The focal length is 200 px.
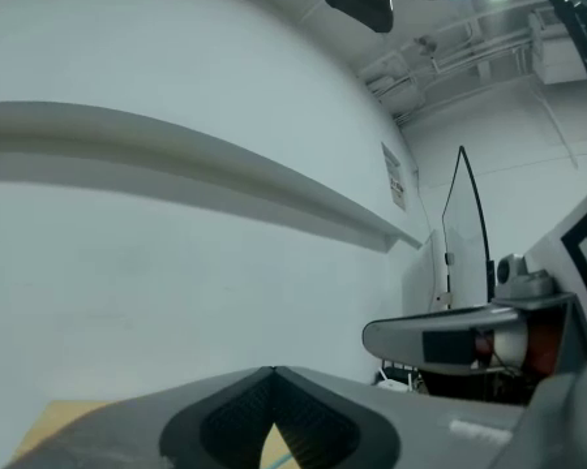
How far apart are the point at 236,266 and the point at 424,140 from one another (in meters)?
2.625

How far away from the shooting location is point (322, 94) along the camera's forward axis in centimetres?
105.7

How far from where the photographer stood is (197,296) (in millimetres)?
526

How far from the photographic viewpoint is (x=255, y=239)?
719mm

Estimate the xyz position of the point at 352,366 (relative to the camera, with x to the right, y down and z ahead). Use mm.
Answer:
(366, 750, 978)

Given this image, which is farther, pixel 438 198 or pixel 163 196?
pixel 438 198

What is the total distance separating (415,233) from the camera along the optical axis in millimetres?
1707

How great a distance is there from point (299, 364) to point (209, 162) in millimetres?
857

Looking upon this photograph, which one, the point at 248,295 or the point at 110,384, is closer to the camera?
the point at 110,384

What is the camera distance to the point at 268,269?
0.729 m

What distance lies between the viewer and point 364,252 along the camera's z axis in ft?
4.193

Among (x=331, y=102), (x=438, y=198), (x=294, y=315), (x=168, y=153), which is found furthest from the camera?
(x=438, y=198)

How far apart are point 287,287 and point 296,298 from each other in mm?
71

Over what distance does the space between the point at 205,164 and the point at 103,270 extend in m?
0.459

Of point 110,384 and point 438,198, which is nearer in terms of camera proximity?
point 110,384

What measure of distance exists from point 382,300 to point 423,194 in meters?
1.448

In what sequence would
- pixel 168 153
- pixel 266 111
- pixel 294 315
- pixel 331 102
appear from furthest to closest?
pixel 331 102
pixel 294 315
pixel 266 111
pixel 168 153

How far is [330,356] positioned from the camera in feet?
2.831

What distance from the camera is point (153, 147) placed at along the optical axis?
49.7 cm

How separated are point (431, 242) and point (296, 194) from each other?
175.0 cm

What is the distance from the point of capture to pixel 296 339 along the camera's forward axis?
29.31 inches

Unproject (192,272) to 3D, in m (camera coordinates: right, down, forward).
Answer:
(-0.302, 0.111, 0.533)

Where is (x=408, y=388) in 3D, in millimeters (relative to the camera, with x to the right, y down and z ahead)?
(726, 880, 892)
